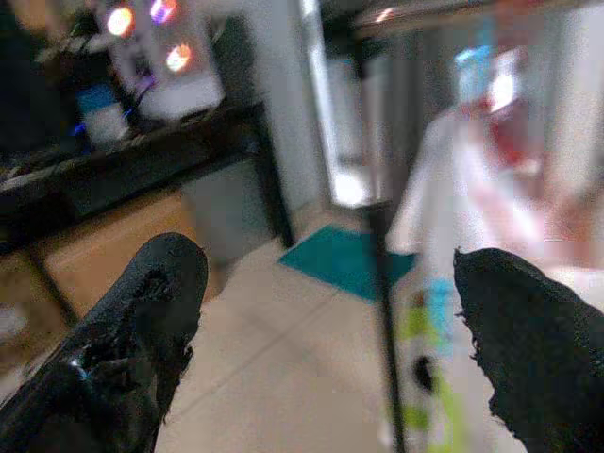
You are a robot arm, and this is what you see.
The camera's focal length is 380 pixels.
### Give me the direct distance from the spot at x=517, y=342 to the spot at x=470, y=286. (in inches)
Approximately 0.8 inches.

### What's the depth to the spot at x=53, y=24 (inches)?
Approximately 41.1 inches.

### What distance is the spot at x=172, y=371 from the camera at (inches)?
Approximately 3.0 inches.

